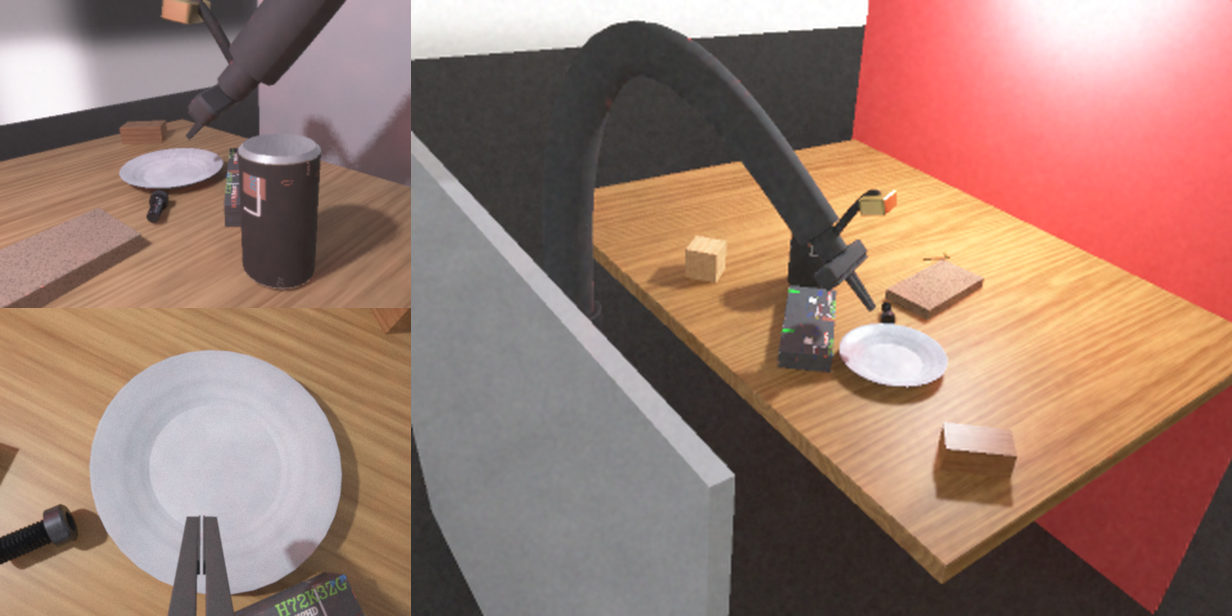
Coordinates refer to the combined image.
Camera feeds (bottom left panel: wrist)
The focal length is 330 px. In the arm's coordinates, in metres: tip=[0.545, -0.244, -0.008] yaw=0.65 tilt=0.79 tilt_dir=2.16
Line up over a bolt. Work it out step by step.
Bolt: pixel (40, 534)
Going straight down, the gripper lands at: (195, 532)
Gap right in the picture ~ -0.092 m
Gap up in the picture ~ -0.003 m
Picture right, in the arm's axes = (cos(yaw), sin(yaw)) = (cos(0.65), sin(0.65)) = (0.796, 0.605)
Picture up, in the arm's axes = (-sin(yaw), cos(yaw)) = (-0.605, 0.796)
Move = gap right * picture right + gap up * picture up = -0.092 * (0.796, 0.605) + (-0.003) * (-0.605, 0.796) = (-0.071, -0.058) m
Target = tip + move = (0.545, -0.244) + (-0.071, -0.058) = (0.474, -0.302) m
Distance to move = sqrt((-0.071)**2 + (-0.058)**2) = 0.092 m
Lined up before the move (within 0.02 m)? 0.092 >= 0.02, so no
